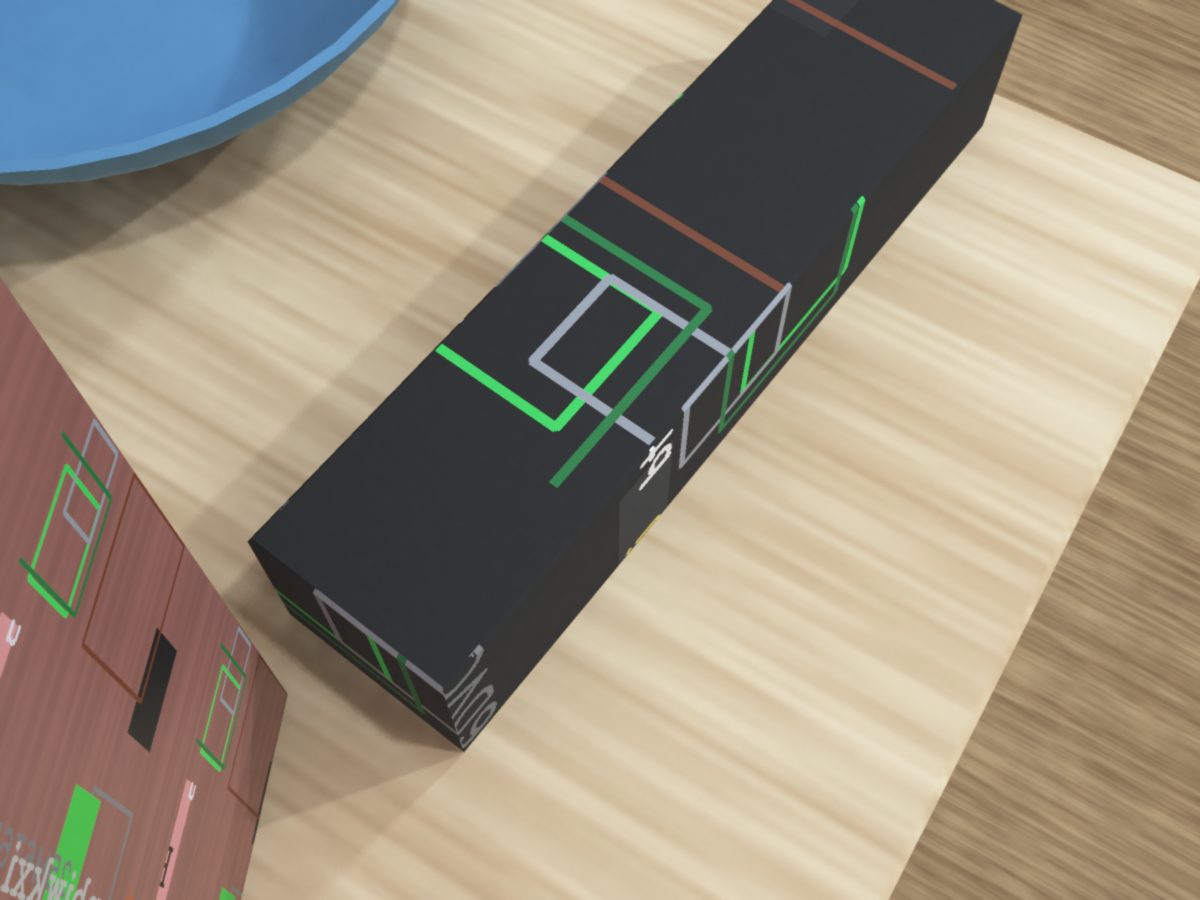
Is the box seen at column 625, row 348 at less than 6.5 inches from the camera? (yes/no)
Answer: no
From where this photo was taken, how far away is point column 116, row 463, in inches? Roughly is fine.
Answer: 7
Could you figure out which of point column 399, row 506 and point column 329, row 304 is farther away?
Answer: point column 329, row 304
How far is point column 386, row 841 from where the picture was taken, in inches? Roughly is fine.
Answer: 10
